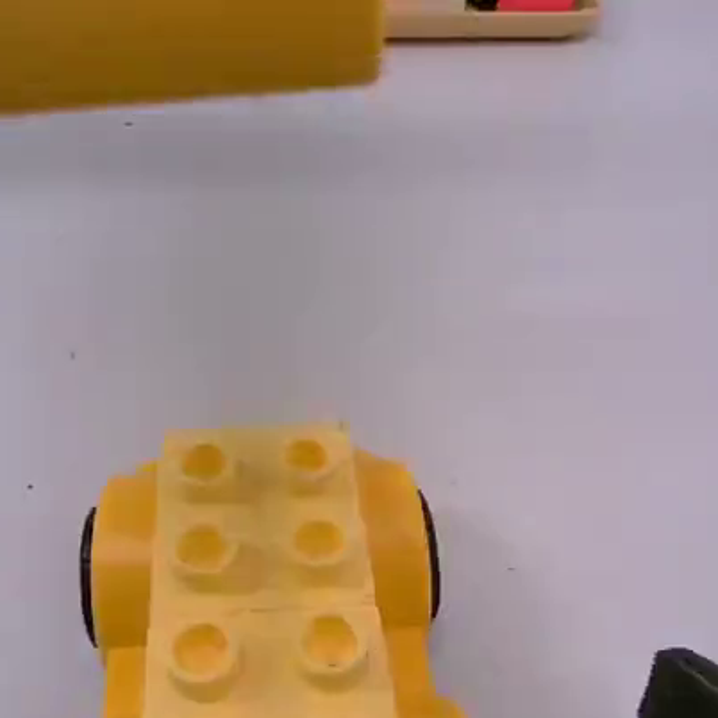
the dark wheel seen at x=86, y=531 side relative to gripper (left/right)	left
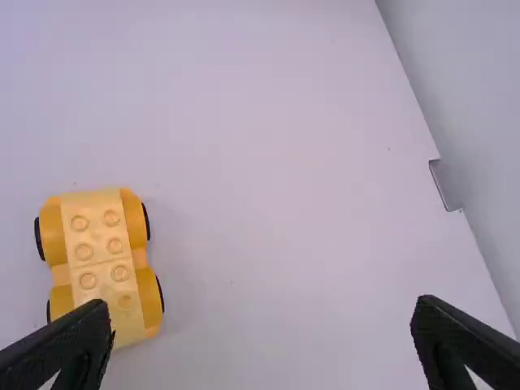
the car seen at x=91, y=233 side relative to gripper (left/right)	left
